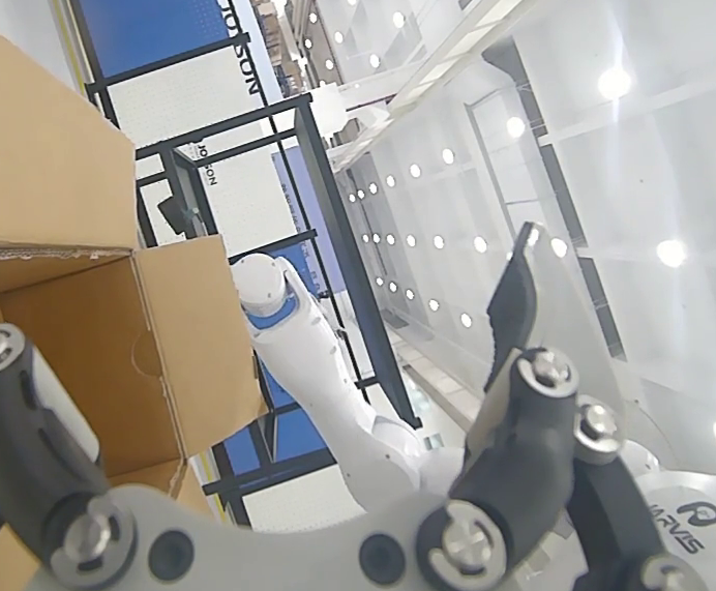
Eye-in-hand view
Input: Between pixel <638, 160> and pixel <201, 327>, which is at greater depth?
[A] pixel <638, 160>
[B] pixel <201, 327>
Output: A
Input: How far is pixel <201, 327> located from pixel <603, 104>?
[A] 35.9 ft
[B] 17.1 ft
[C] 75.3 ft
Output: B
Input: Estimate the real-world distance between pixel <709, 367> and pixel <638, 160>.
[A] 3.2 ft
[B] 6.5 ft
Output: B
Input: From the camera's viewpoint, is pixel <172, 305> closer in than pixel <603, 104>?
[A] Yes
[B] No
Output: A
